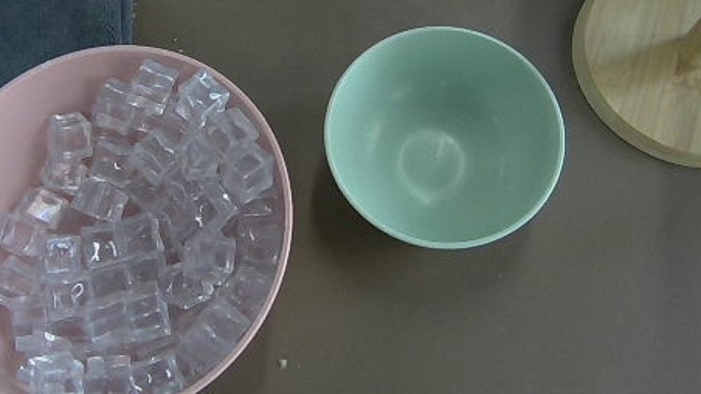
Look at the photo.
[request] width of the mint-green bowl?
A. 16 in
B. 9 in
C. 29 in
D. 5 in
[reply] D
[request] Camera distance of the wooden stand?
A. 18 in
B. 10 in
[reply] A
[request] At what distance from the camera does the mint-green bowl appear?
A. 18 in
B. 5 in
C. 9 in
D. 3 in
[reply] A
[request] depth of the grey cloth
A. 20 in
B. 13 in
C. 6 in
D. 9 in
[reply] A
